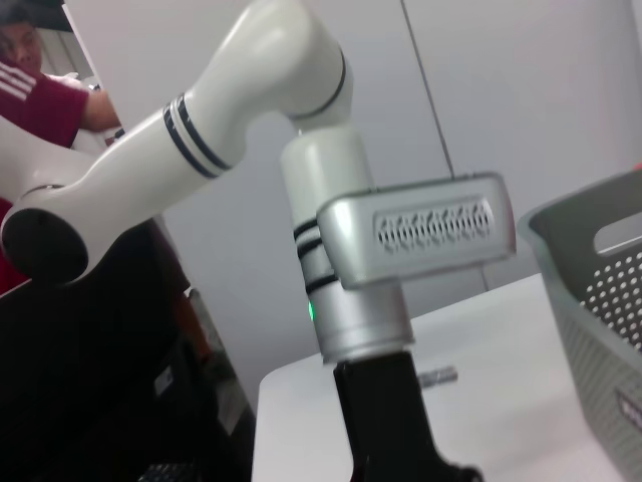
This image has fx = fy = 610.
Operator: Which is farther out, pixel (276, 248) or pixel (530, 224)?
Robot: Pixel (276, 248).
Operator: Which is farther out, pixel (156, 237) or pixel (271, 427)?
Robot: Pixel (156, 237).
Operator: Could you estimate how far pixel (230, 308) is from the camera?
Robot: About 89.4 cm.
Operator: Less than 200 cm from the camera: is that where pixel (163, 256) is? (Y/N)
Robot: Y.
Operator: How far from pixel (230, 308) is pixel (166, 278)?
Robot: About 16.7 cm.
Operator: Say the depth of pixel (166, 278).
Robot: About 100.1 cm.
